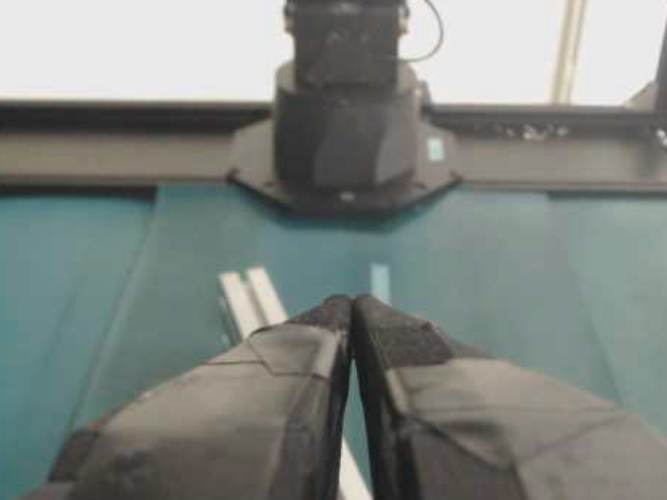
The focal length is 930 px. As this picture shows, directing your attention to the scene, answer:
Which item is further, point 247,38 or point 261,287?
point 247,38

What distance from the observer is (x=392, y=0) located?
0.673 meters

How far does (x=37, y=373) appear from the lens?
1.960 feet

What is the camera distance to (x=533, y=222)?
0.769 m

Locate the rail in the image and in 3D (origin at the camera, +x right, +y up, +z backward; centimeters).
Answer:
(247,306), at (-5.8, -3.8, -62.8)

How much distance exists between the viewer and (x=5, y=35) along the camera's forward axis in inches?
41.49

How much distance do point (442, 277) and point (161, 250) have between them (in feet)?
0.718

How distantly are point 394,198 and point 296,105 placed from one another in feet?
0.359

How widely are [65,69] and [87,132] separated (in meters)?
0.192

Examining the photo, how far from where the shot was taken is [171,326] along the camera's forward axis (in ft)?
2.097

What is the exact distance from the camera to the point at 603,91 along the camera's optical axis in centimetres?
106.9

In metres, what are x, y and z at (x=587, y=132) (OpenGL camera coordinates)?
(0.255, 0.118, -0.930)

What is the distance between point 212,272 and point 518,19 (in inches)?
20.61

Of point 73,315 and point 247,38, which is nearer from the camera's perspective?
point 73,315

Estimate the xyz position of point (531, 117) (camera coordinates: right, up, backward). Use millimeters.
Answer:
(199, 133, -931)

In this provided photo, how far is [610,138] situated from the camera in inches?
36.15

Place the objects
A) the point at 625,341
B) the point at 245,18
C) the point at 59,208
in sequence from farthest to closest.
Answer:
the point at 245,18, the point at 59,208, the point at 625,341

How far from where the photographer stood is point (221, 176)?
82.5 centimetres
